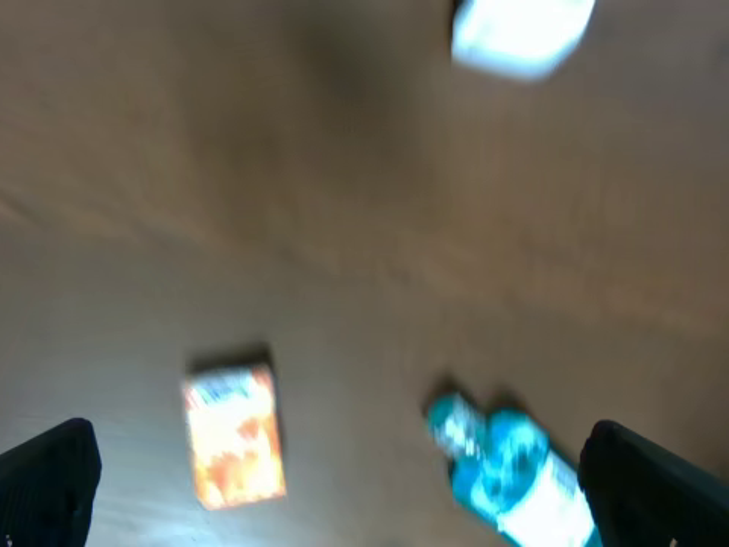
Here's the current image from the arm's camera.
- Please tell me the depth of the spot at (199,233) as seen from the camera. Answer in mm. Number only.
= 311
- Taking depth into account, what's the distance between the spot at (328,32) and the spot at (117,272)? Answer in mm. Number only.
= 217
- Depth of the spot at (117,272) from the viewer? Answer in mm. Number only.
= 294
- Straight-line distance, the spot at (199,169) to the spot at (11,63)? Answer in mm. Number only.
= 126
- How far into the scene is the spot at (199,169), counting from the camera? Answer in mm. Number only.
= 313
